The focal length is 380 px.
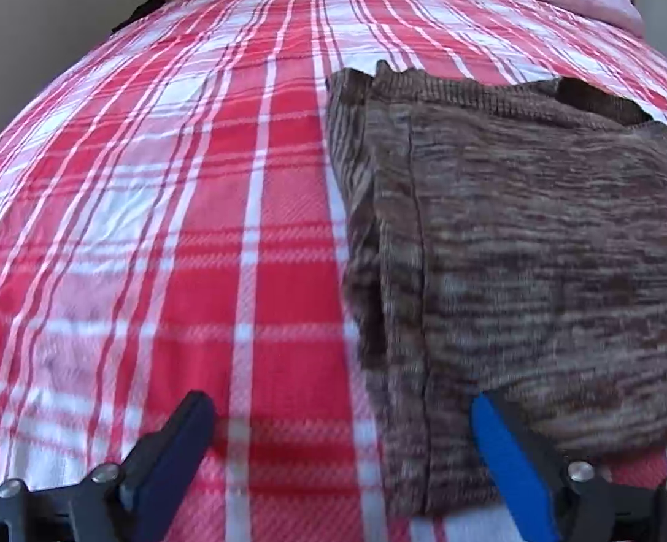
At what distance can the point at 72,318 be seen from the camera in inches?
5.60

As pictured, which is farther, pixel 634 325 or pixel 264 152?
pixel 264 152

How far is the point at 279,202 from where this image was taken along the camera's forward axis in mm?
185

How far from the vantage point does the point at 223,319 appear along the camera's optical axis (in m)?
0.141

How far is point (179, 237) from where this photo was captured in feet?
0.570

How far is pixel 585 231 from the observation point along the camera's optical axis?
5.84 inches

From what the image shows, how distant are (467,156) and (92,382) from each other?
200 mm

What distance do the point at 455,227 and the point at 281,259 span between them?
0.074 metres

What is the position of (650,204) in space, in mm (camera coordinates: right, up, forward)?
(185, 43, 160)

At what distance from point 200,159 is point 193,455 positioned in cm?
18.1

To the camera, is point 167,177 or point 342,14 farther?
point 342,14

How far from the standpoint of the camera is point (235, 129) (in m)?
0.237

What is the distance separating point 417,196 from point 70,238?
0.192m

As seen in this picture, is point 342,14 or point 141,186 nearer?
point 141,186

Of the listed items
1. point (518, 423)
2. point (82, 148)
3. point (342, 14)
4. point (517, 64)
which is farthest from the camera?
point (342, 14)

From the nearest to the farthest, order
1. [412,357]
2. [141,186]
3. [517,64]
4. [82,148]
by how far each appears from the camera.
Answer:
[412,357], [141,186], [82,148], [517,64]

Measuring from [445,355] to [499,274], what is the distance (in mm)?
41

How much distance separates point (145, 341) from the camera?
0.442 feet

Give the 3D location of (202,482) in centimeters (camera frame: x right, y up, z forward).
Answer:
(-4.2, -6.6, 9.9)

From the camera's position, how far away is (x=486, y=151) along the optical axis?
181mm

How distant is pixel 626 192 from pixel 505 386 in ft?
0.494

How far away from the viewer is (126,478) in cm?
6.4

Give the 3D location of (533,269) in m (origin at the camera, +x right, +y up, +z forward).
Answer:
(0.081, 0.002, 0.137)
